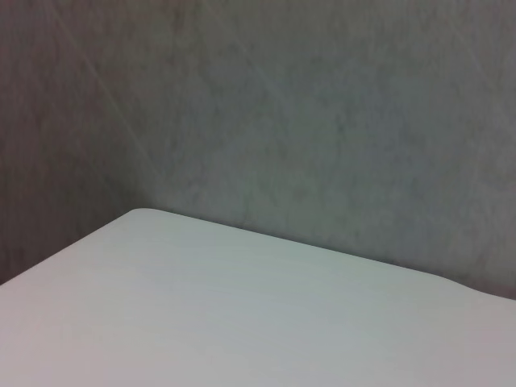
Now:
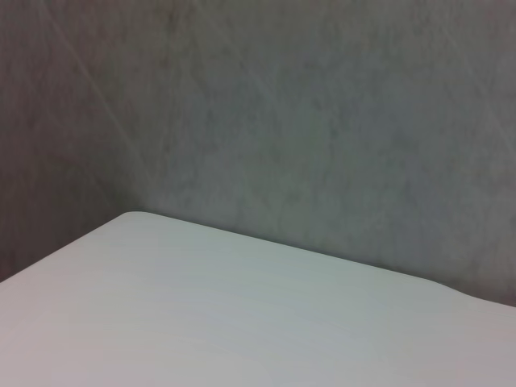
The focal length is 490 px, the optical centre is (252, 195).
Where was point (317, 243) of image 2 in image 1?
[323, 239]
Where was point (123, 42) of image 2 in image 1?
[130, 39]
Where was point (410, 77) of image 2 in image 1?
[417, 73]
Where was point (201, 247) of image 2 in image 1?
[209, 244]
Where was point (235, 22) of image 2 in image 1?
[242, 19]
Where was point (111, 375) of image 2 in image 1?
[125, 371]
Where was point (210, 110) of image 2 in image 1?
[216, 107]
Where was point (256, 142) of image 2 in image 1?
[263, 139]
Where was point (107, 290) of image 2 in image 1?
[118, 287]
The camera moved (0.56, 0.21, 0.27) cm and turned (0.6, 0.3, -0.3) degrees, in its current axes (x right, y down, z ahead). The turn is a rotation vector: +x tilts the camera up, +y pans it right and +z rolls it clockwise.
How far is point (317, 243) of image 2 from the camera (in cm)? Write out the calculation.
In image 1: (323, 239)
Lens distortion: small
Corrected for the turn = (323, 239) rotated by (-0.6, -0.3, 0.3) degrees = (320, 245)
Parallax in x = 320 − 317 = 3 px, too small to triangulate
Estimated depth ≈ 60.7 cm
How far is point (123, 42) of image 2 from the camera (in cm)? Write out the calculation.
In image 1: (130, 39)
Lens distortion: small
Corrected for the turn = (130, 39) rotated by (-0.6, -0.3, 0.3) degrees = (128, 44)
Parallax in x = 128 − 123 = 5 px, too small to triangulate
Estimated depth ≈ 59.2 cm
